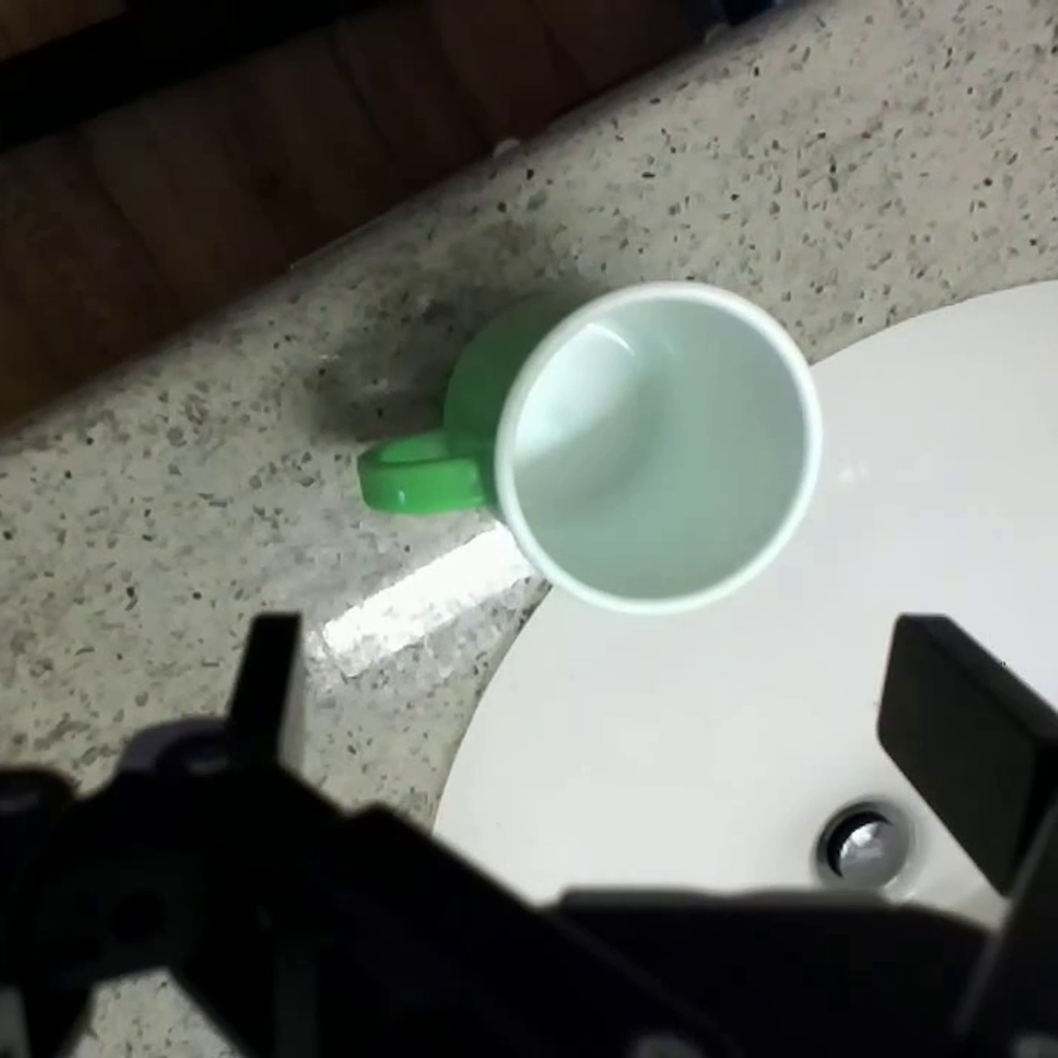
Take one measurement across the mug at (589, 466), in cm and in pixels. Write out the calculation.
Physical span ≈ 7.2 cm
Opposite edges: (543, 575), (670, 282)
Span in the image = √((670 - 543)² + (575 - 282)²) = 319 px
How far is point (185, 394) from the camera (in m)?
0.31
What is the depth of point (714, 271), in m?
0.33
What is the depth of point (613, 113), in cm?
32.3
